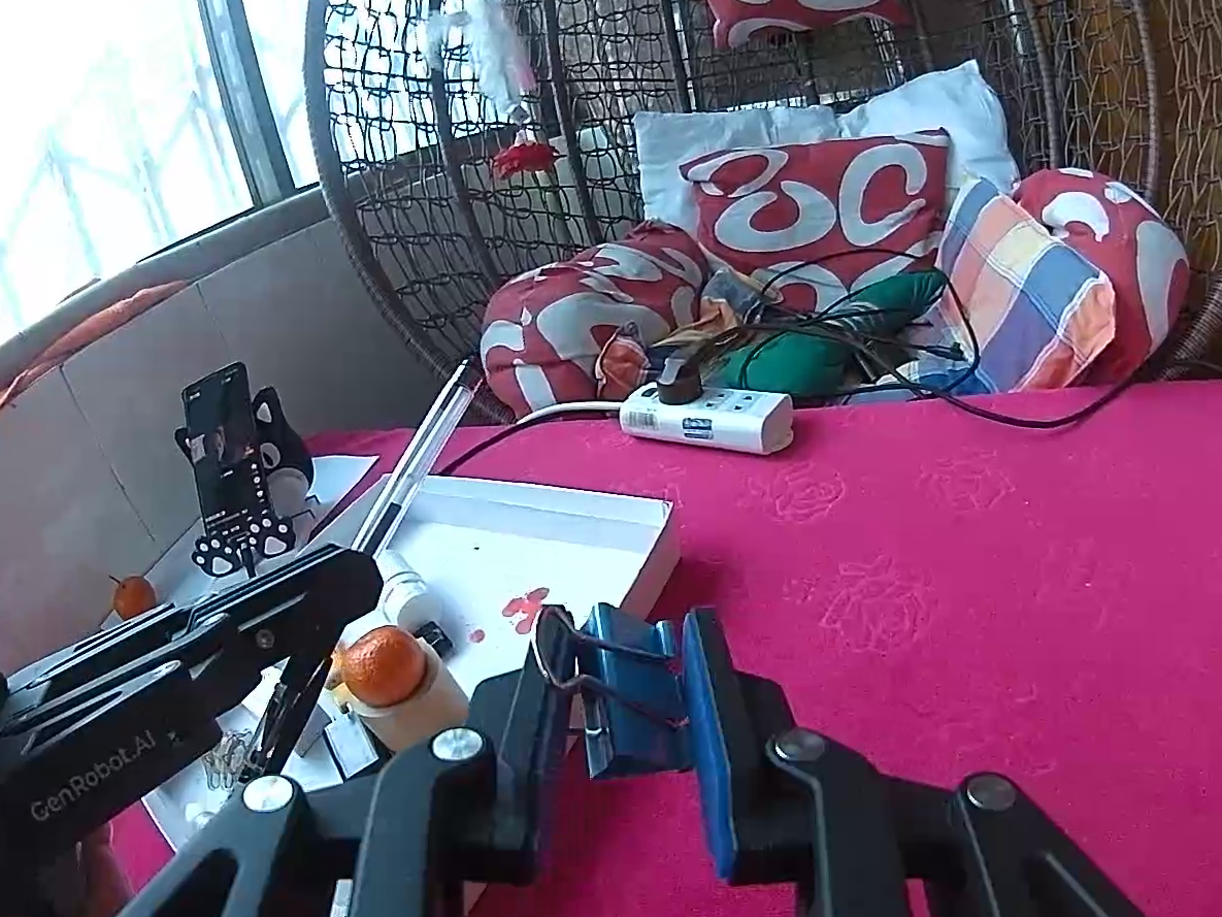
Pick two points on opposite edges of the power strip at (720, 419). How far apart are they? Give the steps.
True span ~ 13.2 cm
Edges: (620, 410), (792, 426)
Span in pixels = sqrt((792 - 620)**2 + (426 - 410)**2) = 173 px
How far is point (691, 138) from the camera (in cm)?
88.1
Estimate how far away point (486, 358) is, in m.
0.612
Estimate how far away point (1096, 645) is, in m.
0.229
